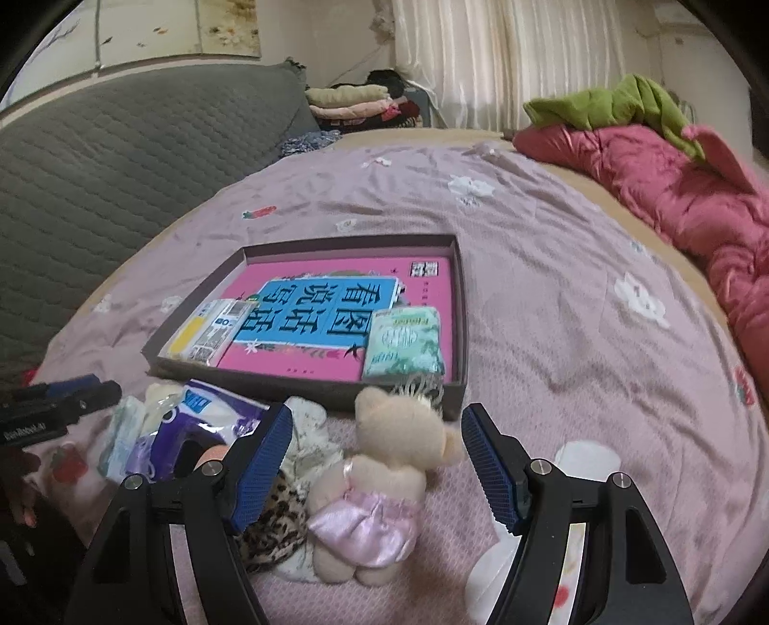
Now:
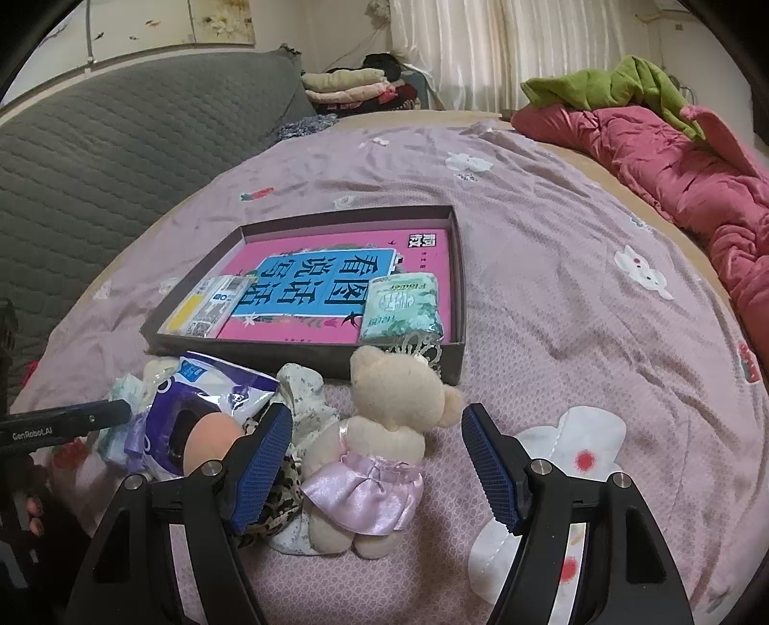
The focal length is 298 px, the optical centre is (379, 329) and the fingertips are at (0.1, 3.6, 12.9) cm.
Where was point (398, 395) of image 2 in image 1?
[401, 438]
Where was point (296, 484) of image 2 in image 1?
[300, 517]
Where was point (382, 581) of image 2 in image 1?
[383, 606]
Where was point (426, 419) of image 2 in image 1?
[428, 459]
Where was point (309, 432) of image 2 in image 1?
[313, 466]
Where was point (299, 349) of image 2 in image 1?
[302, 382]
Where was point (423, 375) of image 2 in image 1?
[425, 417]
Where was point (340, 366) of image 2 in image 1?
[342, 399]
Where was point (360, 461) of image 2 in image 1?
[364, 498]
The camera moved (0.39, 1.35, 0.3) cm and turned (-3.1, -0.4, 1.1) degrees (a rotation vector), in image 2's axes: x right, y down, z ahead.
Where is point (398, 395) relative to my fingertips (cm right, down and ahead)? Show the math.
In image 1: (401, 438)
Lens distortion: too large to triangulate
Estimated depth ≈ 13.3 cm
Right of the camera = (x − centre x) × depth ÷ focal length = (398 − 379) × 13.3 ÷ 298 = 0.8 cm
Down from the camera = (y − centre y) × depth ÷ focal length = (395 − 329) × 13.3 ÷ 298 = 2.9 cm
From the fingertips = (right, down, depth) − fingertips = (0.8, 2.9, 13.3) − (0.1, 3.6, 12.9) = (0.7, -0.7, 0.4) cm
Would closing now pinch that exact spot? maybe
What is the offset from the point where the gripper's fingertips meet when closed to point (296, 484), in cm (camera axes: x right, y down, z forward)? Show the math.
In image 1: (300, 517)
Lens distortion: too large to triangulate
Estimated depth ≈ 13.1 cm
Right of the camera ≈ -4.2 cm
Down from the camera ≈ 7.8 cm
From the fingertips = (right, down, depth) − fingertips = (-4.2, 7.8, 13.1) − (0.1, 3.6, 12.9) = (-4.3, 4.2, 0.2) cm
Would closing now pinch that exact spot? no
